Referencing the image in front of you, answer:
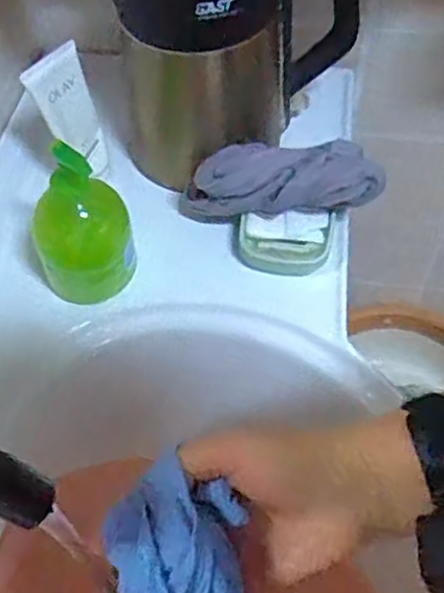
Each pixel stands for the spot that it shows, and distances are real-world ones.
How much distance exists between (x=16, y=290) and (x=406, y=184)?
1.779 feet

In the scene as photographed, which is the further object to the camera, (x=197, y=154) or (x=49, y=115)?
(x=197, y=154)

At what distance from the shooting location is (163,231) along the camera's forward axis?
655 millimetres

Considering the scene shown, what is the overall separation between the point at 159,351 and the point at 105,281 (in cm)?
7.8

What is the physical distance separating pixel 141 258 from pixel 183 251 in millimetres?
40

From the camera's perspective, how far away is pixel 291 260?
2.031ft

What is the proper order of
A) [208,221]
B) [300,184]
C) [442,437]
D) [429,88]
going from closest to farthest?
[442,437]
[300,184]
[208,221]
[429,88]

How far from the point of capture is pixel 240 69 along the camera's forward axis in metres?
0.605

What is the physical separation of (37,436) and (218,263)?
219mm

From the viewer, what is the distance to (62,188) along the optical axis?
0.532 m

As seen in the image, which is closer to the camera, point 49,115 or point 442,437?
point 442,437

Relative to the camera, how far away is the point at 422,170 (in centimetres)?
88.7

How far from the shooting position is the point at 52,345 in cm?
60.1

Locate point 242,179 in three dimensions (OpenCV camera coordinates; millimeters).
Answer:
(16, -103, 595)

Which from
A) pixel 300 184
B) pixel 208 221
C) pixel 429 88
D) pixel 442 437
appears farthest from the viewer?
pixel 429 88

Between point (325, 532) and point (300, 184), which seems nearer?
point (325, 532)

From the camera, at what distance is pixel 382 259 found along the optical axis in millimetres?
1063

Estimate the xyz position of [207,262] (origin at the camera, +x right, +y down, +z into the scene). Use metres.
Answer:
(-0.015, -0.033, 0.639)

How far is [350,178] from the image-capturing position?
1.914ft

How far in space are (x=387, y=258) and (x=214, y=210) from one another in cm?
50.5

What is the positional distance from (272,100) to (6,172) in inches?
10.86

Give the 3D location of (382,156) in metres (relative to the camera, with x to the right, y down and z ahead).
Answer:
(0.199, -0.179, 0.878)

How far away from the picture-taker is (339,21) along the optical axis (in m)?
0.636
